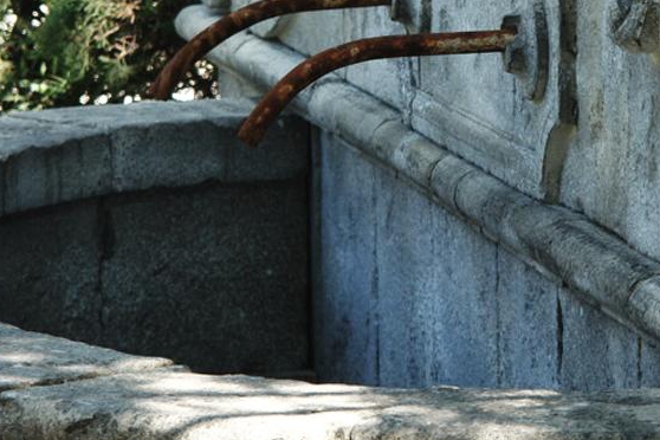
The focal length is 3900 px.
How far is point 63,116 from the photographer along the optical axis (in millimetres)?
10333

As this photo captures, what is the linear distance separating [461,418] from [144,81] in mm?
9992

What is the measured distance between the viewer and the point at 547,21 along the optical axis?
23.2ft

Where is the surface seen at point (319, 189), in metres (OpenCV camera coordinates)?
(-0.03, -0.08, 10.55)

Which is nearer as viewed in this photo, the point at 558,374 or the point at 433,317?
the point at 558,374

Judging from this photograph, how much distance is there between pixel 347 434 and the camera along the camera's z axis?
5260mm

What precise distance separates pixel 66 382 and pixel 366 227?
155 inches

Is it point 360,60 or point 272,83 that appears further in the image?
point 272,83

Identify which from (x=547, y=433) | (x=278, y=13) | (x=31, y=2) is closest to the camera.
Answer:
(x=547, y=433)

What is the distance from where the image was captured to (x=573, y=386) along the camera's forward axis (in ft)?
23.0

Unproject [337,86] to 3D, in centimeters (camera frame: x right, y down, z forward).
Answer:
(2, -33, 959)

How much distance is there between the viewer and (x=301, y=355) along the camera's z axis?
10.8 metres

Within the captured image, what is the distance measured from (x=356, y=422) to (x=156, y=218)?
5.16m

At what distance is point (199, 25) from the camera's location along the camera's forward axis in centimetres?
1188

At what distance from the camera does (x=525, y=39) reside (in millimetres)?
7127

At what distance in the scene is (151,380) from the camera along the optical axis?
5919 mm

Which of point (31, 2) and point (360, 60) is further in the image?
point (31, 2)

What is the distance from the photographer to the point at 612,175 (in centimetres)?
664

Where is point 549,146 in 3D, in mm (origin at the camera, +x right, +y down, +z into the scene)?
(396, -133, 7038)

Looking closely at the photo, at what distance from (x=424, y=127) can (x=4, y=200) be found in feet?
4.86

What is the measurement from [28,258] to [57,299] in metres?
0.17

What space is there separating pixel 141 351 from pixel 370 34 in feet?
4.53

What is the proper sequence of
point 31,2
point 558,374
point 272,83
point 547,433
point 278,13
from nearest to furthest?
point 547,433 → point 558,374 → point 278,13 → point 272,83 → point 31,2
